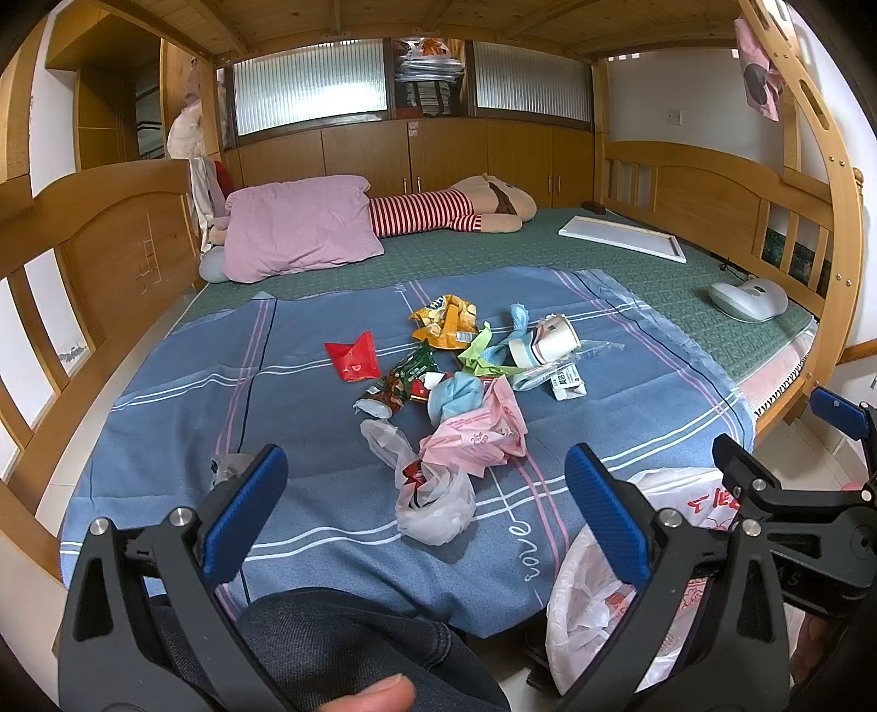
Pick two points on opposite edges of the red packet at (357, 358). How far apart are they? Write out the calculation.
Actual size ~ 6.2 cm
Endpoints: (334, 365), (375, 353)
Size in the image = sqrt((375 - 334)**2 + (365 - 353)**2) = 43 px
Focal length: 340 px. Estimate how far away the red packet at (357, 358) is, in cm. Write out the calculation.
Distance = focal length * actual size / size in the image = 340 * 6.2 / 43 = 49.0 cm
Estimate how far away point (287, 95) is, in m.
1.104
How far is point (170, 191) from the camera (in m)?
0.736
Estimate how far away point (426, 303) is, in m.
0.671
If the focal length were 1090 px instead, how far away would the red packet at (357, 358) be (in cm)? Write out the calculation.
Distance = focal length * actual size / size in the image = 1090 * 6.2 / 43 = 157.2 cm
